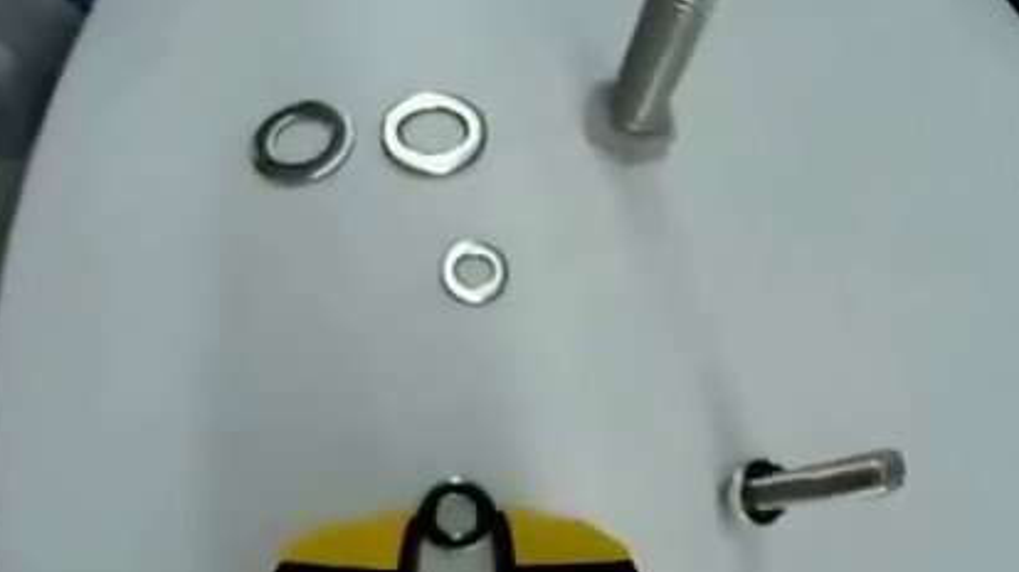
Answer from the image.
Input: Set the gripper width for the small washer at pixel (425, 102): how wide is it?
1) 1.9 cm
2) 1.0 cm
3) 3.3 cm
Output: 3
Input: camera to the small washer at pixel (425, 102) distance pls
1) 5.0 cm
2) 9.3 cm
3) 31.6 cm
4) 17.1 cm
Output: 4
